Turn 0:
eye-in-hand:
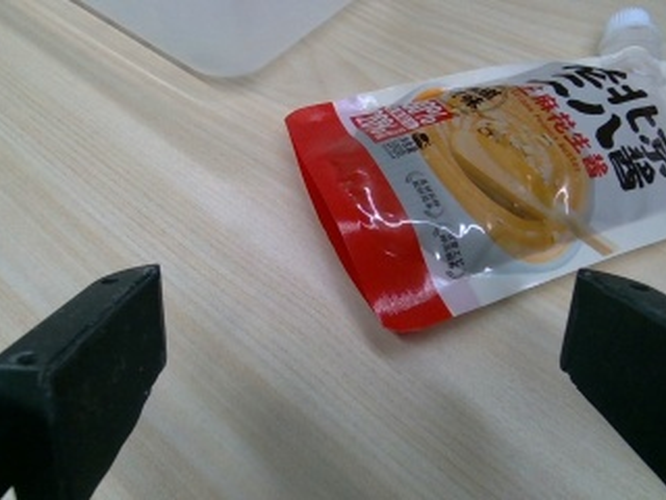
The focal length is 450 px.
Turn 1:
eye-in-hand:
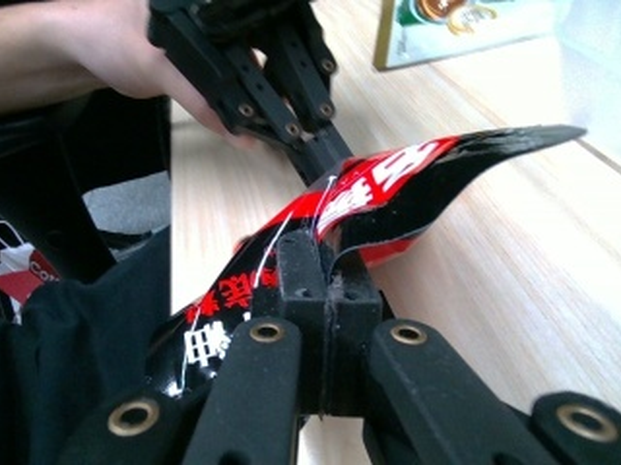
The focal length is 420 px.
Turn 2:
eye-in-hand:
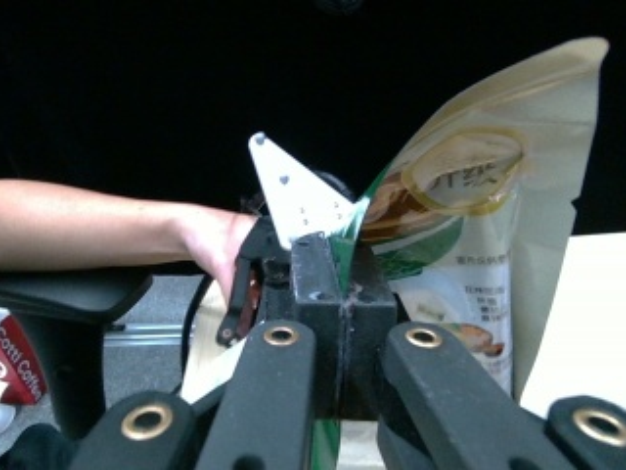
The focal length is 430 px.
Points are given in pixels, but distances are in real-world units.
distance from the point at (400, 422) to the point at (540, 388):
35 centimeters.
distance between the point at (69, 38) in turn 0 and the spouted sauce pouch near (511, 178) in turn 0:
19 centimeters.
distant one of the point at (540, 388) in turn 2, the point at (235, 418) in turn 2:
The point at (540, 388) in turn 2.
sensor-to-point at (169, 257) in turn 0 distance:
14 centimeters.
